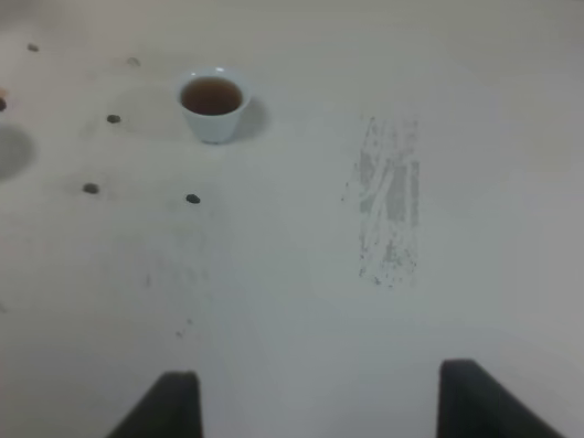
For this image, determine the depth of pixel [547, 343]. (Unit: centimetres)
Close to 38.8 cm.

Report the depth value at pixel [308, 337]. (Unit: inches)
I'd estimate 15.2 in.

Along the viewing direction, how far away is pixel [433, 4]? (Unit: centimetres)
Estimated at 61.6 cm.

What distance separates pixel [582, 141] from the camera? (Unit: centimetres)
It's 50.2 cm away.

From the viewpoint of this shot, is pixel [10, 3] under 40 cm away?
no

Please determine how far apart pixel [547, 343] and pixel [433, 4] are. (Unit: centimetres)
~35.2 cm

